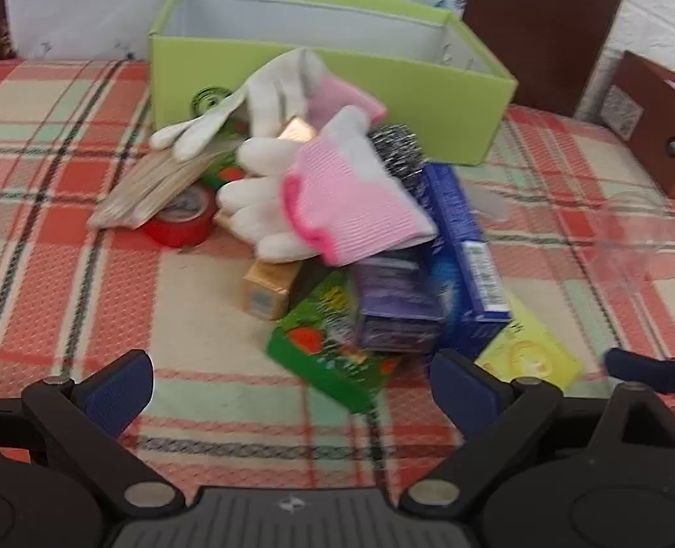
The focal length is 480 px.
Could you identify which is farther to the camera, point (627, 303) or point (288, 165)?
point (627, 303)

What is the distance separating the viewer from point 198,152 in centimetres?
27.7

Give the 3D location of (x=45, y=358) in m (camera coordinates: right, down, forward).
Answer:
(-0.148, 0.046, 0.211)

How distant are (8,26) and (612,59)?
29.26 inches

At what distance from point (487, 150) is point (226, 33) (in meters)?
0.271

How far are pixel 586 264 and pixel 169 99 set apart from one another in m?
0.352

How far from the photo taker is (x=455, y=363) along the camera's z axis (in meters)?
0.130

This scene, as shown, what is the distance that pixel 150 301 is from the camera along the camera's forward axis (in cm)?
25.1

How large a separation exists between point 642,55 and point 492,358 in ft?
1.852

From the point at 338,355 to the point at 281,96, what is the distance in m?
0.172

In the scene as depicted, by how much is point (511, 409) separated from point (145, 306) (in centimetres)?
21.1

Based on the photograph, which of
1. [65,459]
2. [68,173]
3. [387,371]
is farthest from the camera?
[68,173]

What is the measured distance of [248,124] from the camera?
1.000 ft

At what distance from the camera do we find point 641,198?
453 millimetres

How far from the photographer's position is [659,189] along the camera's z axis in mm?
479

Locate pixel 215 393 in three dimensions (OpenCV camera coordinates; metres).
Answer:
(-0.059, 0.059, 0.226)

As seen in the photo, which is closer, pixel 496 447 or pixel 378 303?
pixel 496 447

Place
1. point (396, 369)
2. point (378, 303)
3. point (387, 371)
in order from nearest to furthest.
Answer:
point (378, 303) < point (387, 371) < point (396, 369)

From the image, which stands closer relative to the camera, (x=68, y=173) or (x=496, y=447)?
(x=496, y=447)

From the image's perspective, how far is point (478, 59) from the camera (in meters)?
0.389

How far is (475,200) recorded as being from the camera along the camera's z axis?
0.368 metres

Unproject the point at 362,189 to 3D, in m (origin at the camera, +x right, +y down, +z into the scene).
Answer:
(0.013, -0.043, 0.242)

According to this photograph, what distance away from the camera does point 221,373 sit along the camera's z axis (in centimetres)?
23.4
